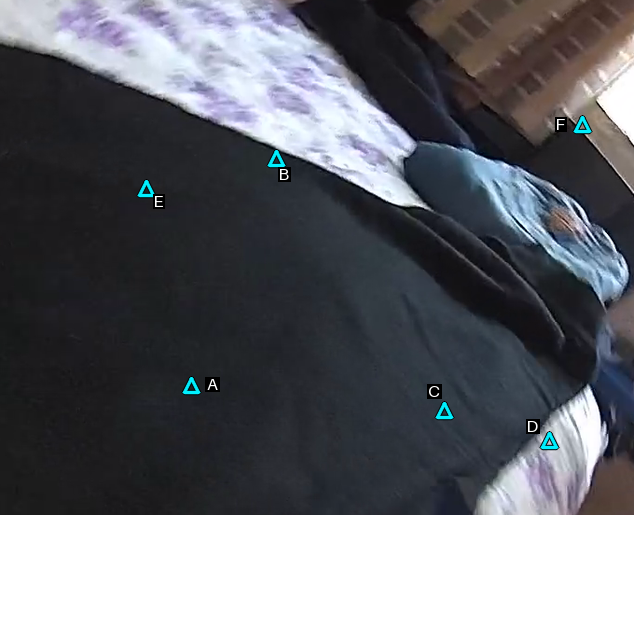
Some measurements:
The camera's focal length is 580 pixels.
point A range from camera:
0.138 metres
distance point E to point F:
0.977 metres
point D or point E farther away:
point D
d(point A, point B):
0.167 metres
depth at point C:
0.226 metres
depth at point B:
0.284 metres
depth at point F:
0.963 metres
